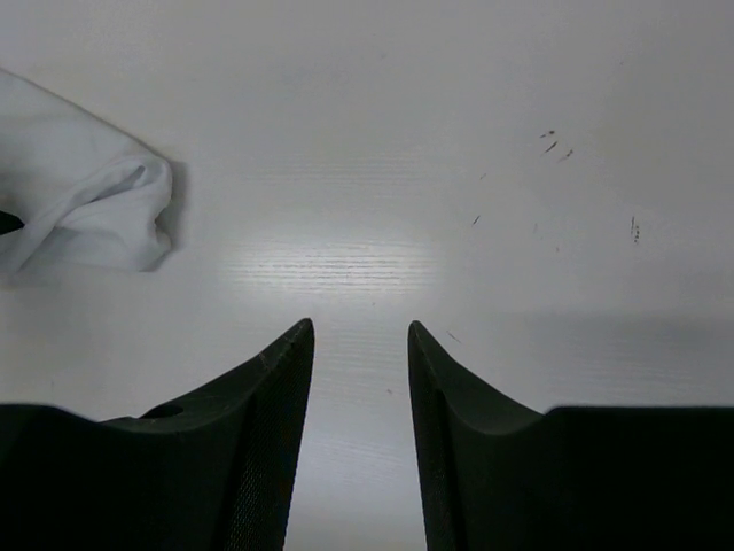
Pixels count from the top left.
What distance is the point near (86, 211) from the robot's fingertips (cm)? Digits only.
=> 39.9
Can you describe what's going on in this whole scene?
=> Two black gripper fingers reach in from the bottom of the view over a mostly bare, pale surface with some scuffs. A crumpled white cloth lies at the left edge, with the tip of something black showing beside it. Nothing is held between the fingers.
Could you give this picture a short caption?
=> A black gripper hovers over a scuffed white surface with a piece of white fabric off to the left.
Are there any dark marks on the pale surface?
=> Yes, a few small ones.
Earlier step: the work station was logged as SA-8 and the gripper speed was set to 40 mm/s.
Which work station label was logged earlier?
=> SA-8
